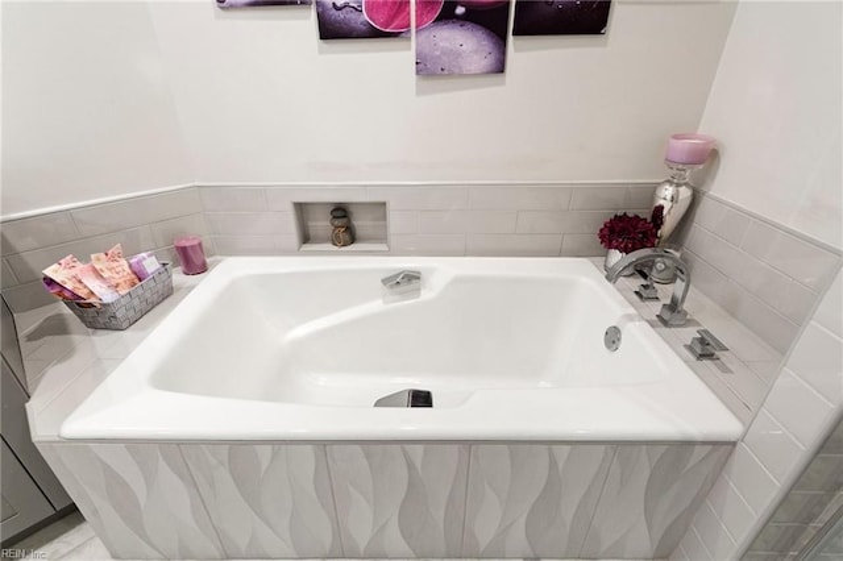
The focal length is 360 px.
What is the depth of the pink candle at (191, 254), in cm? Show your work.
Opposite edges: (186, 237), (197, 275)
Real size ≈ 14.2 cm
Size in pixels = √((197 − 186)² + (275 − 237)²) = 40 px
Distance = focal length × real size / size in pixels = 360 × 14.2 / 40 = 127.8 cm
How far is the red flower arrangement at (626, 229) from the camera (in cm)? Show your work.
Opposite edges: (597, 236), (662, 223)
Real size ≈ 22.8 cm
Size in pixels = √((662 − 597)² + (236 − 223)²) = 66 px
Distance = focal length × real size / size in pixels = 360 × 22.8 / 66 = 124.4 cm
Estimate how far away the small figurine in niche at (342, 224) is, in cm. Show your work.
Opposite edges: (341, 205), (341, 247)
Real size ≈ 16.9 cm
Size in pixels = 247 − 205 = 42 px
Distance = focal length × real size / size in pixels = 360 × 16.9 / 42 = 144.9 cm
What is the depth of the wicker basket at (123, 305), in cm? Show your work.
Opposite edges: (67, 308), (171, 267)
Real size ≈ 31.7 cm
Size in pixels = √((171 − 67)² + (308 − 267)²) = 112 px
Distance = focal length × real size / size in pixels = 360 × 31.7 / 112 = 101.9 cm
